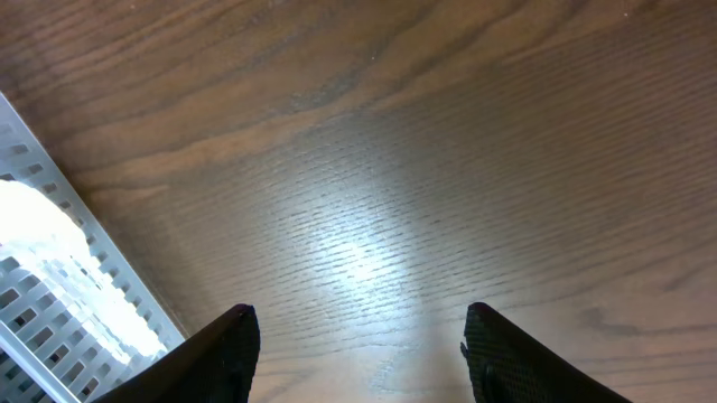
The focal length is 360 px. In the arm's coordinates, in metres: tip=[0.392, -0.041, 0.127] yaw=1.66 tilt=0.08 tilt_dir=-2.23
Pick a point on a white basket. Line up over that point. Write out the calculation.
White basket: pixel (58, 368)
Where the gripper would land: (369, 174)
Offset right in the image ≈ -0.165 m
Offset up in the image ≈ -0.092 m
Image right, in the arm's axes = (cos(yaw), sin(yaw)) = (cos(1.66), sin(1.66)) = (-0.089, 0.996)
Image up, in the arm's axes = (-sin(yaw), cos(yaw)) = (-0.996, -0.089)
Move = offset right · image right + offset up · image up = -0.165 · (-0.089, 0.996) + (-0.092) · (-0.996, -0.089) = (0.106, -0.156) m
Target = tip + move = (0.392, -0.041) + (0.106, -0.156) = (0.498, -0.197) m
Length of the move = √(0.106² + (-0.156)²) = 0.189 m
Lined up already (within 0.02 m)? 0.189 ≥ 0.02, so no
